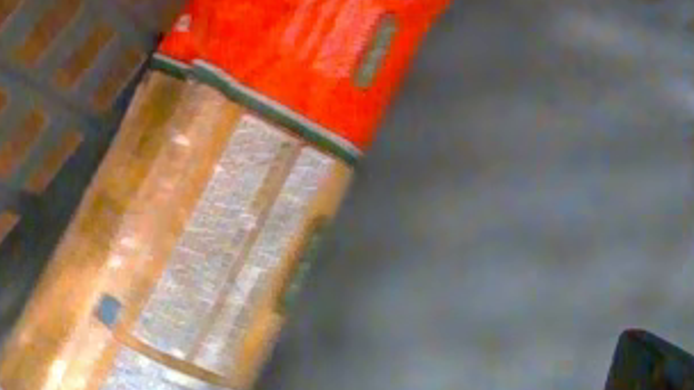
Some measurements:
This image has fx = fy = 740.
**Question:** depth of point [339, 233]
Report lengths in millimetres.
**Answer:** 268 mm

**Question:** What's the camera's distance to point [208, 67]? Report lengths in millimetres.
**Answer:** 241 mm

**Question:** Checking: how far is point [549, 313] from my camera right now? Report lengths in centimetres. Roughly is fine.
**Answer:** 26 cm

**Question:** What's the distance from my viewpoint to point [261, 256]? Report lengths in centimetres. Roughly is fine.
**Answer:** 24 cm

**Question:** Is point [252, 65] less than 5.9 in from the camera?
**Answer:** no

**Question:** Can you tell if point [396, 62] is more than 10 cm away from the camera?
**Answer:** yes

